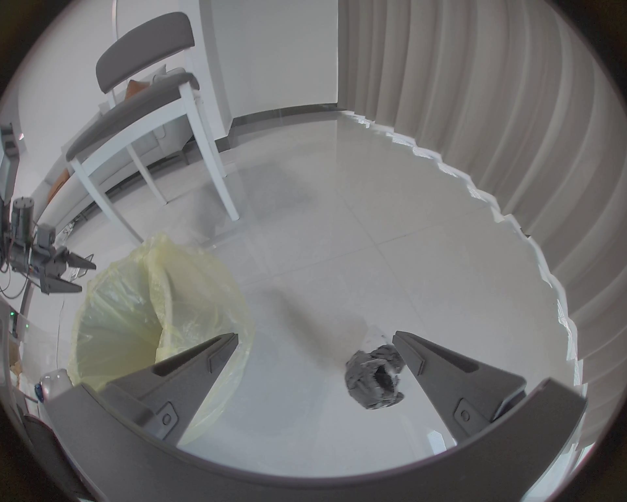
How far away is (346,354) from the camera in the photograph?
303 mm

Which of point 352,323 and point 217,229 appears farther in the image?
point 217,229

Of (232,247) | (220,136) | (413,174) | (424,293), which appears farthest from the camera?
(220,136)

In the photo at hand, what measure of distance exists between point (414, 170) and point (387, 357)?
2.841 feet

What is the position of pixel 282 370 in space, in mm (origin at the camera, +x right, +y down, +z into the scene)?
(-62, 232, 289)

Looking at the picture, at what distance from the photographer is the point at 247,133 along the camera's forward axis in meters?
1.199

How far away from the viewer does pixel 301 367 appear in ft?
0.956

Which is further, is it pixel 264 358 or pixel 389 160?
pixel 389 160

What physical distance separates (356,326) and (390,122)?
4.656 feet

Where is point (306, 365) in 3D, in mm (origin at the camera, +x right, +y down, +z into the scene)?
(-14, 222, 294)

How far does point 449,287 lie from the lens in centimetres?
36.8

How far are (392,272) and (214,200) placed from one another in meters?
0.700

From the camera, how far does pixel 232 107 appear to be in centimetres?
123.6

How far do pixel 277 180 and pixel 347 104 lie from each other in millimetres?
1514

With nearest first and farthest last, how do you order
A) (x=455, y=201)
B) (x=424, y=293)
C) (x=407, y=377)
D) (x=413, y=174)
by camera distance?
1. (x=407, y=377)
2. (x=424, y=293)
3. (x=455, y=201)
4. (x=413, y=174)

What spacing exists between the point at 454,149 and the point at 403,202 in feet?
1.822

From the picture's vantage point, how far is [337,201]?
1.889 ft

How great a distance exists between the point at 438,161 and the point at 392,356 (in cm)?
111.2

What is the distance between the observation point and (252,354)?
30.6 cm

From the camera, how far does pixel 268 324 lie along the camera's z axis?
1.128 feet

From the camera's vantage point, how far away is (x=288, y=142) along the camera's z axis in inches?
37.77

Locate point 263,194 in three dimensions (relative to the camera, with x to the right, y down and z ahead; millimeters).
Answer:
(-195, -218, 619)

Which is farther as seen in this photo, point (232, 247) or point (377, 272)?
point (232, 247)
